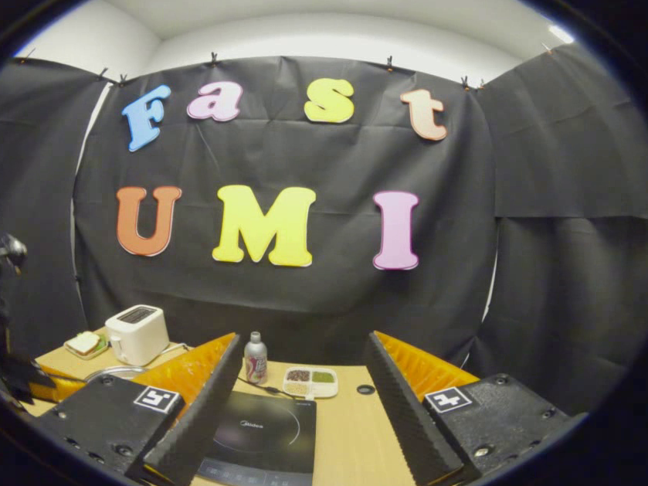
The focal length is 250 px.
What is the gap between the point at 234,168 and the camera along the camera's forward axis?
0.846 m

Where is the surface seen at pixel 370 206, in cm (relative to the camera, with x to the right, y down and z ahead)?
(16.2, -14.2, 84.9)

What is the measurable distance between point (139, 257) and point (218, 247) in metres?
0.364

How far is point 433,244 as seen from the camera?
0.838m

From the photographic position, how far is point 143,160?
80.1cm

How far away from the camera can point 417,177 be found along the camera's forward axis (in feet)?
2.766

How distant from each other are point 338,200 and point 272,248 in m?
0.296

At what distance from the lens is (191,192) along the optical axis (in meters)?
0.817

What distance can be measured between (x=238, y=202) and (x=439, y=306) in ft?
2.815

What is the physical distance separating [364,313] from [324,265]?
0.241 metres

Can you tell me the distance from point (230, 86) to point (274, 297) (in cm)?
103.1

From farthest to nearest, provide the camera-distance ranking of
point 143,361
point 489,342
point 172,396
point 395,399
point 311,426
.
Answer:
point 489,342, point 143,361, point 311,426, point 395,399, point 172,396

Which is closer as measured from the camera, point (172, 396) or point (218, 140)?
point (172, 396)

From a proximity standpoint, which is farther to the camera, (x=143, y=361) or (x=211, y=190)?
(x=211, y=190)

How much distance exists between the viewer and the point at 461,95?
84.1cm

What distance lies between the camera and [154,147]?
80.7 cm

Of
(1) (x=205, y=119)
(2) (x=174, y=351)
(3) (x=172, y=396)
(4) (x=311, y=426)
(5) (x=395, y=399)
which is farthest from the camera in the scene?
(1) (x=205, y=119)

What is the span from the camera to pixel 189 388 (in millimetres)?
76

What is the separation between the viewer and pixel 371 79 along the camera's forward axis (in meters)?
0.861

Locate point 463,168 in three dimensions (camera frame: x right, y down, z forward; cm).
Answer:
(56.2, -33.4, 84.2)

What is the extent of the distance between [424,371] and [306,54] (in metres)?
1.367

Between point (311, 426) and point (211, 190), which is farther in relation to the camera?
point (211, 190)

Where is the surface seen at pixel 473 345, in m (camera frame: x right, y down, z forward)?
(0.646, 0.485, 0.828)
